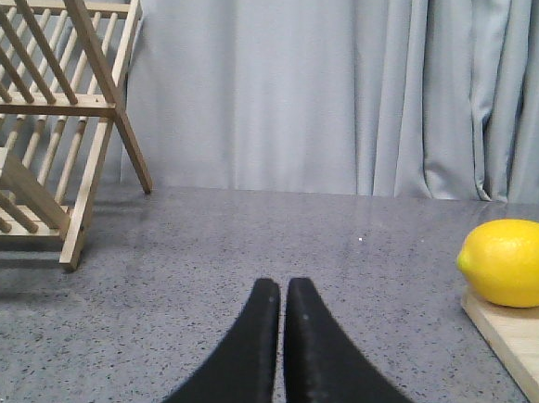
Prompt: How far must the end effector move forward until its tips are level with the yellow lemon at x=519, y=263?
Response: In the pointing direction, the distance still to close between the jaws and the yellow lemon at x=519, y=263 is 17.7cm.

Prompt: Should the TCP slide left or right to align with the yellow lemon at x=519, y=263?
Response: To reach the yellow lemon at x=519, y=263, the hand has to go right.

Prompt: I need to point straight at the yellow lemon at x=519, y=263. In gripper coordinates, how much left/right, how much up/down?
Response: In the gripper frame, pointing the fingers straight at the yellow lemon at x=519, y=263 calls for a shift of 16.4cm right and 9.3cm down.

